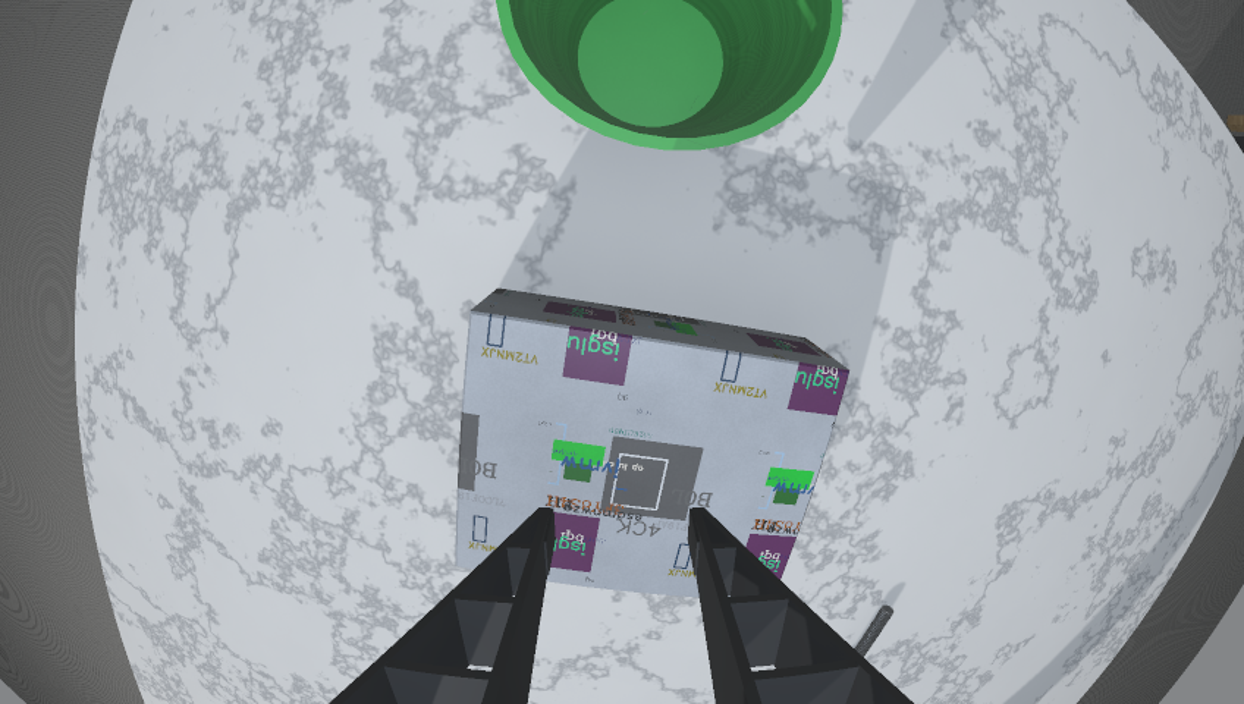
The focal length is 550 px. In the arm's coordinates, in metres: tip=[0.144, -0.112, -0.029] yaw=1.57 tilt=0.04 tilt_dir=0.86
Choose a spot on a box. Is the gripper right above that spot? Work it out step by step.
Box: pixel (635, 436)
Where the gripper would land: (618, 465)
Error right in the picture ≈ 0.005 m
Error up in the picture ≈ 0.010 m
Picture right, in the arm's axes = (cos(yaw), sin(yaw)) = (cos(1.57), sin(1.57)) = (0.001, 1.000)
Picture up, in the arm's axes = (-sin(yaw), cos(yaw)) = (-1.000, 0.001)
Move = error right * picture right + error up * picture up = 0.005 * (0.001, 1.000) + 0.010 * (-1.000, 0.001) = (-0.010, 0.005) m
New position = tip + move = (0.144, -0.112) + (-0.010, 0.005) = (0.134, -0.107) m
Distance to move = sqrt((-0.010)^2 + 0.005^2) = 0.011 m
Lined up (within 0.02 m)? 0.011 < 0.02, so yes
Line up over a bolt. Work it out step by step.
Bolt: pixel (875, 629)
Where the gripper would land: (618, 465)
Error right in the picture ≈ 0.138 m
Error up in the picture ≈ -0.128 m
Picture right, in the arm's axes = (cos(yaw), sin(yaw)) = (cos(1.57), sin(1.57)) = (0.001, 1.000)
Picture up, in the arm's axes = (-sin(yaw), cos(yaw)) = (-1.000, 0.001)
Move = error right * picture right + error up * picture up = 0.138 * (0.001, 1.000) + (-0.128) * (-1.000, 0.001) = (0.128, 0.138) m
New position = tip + move = (0.144, -0.112) + (0.128, 0.138) = (0.272, 0.026) m
Distance to move = sqrt(0.128^2 + 0.138^2) = 0.188 m
Lined up to begin with (within 0.02 m)? 0.188 >= 0.02, so no
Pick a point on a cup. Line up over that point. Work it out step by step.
Cup: pixel (674, 63)
Where the gripper would land: (618, 465)
Error right in the picture ≈ 0.020 m
Error up in the picture ≈ 0.133 m
Picture right, in the arm's axes = (cos(yaw), sin(yaw)) = (cos(1.57), sin(1.57)) = (0.001, 1.000)
Picture up, in the arm's axes = (-sin(yaw), cos(yaw)) = (-1.000, 0.001)
Move = error right * picture right + error up * picture up = 0.020 * (0.001, 1.000) + 0.133 * (-1.000, 0.001) = (-0.133, 0.020) m
New position = tip + move = (0.144, -0.112) + (-0.133, 0.020) = (0.011, -0.092) m
Distance to move = sqrt((-0.133)^2 + 0.020^2) = 0.134 m
Lined up to begin with (within 0.02 m)? 0.134 >= 0.02, so no
